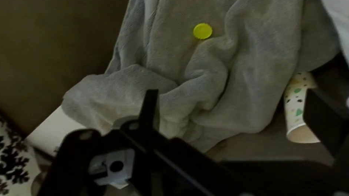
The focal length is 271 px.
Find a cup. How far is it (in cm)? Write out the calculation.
Pixel: (294, 103)
Opposite edges: (298, 73), (303, 143)
Size in the image = √((303 − 298)² + (143 − 73)²) = 70 px
Actual size ≈ 12.3 cm
Distance from the camera = focal length × actual size ÷ size in the image = 271 × 12.3 ÷ 70 = 47.6 cm
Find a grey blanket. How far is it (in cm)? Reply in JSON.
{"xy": [258, 40], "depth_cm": 44.4}
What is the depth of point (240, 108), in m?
0.494
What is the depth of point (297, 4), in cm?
39.4
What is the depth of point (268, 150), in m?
0.534
